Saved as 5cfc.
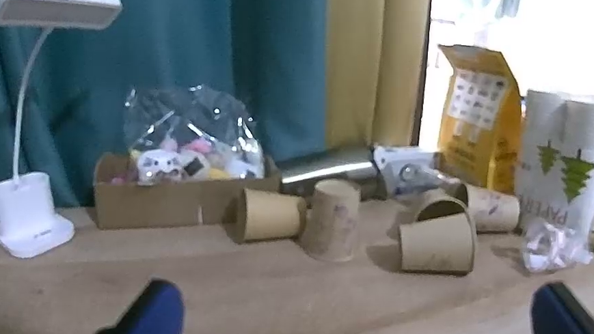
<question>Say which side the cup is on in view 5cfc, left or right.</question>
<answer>Right.</answer>
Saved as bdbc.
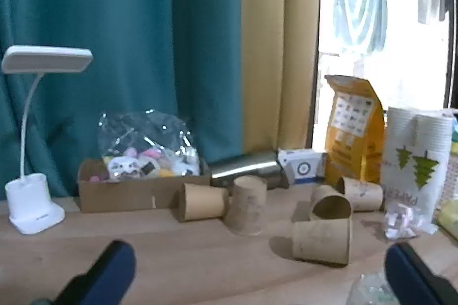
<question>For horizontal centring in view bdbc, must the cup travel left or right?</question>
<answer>Left.</answer>
